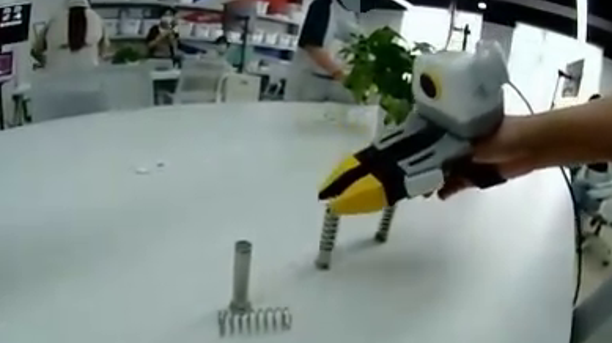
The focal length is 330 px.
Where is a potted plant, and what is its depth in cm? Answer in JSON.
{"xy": [379, 57], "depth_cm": 83.1}
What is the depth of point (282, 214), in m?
0.401
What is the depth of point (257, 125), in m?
0.875
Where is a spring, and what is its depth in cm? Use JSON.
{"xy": [258, 320], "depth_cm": 23.8}
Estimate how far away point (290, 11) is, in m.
4.867
